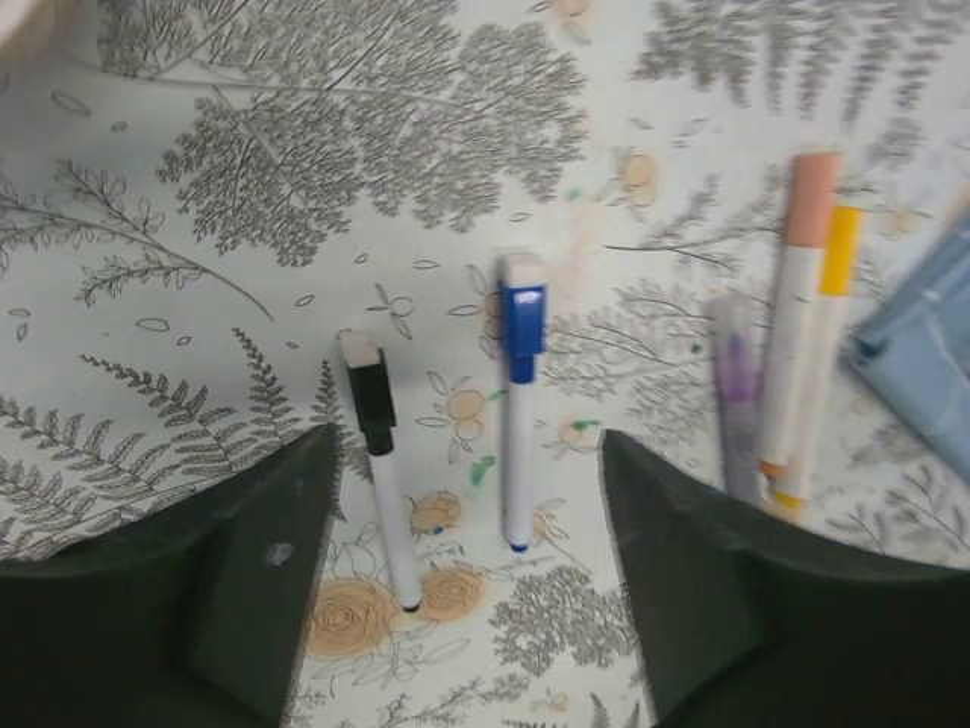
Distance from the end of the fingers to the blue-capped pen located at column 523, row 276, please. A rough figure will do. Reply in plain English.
I'd put it at 6cm.
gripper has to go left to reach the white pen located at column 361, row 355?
Yes
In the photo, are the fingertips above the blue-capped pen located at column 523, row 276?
No.
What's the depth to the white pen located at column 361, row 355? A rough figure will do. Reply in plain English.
About 18cm from the camera.
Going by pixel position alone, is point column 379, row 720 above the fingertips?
No.
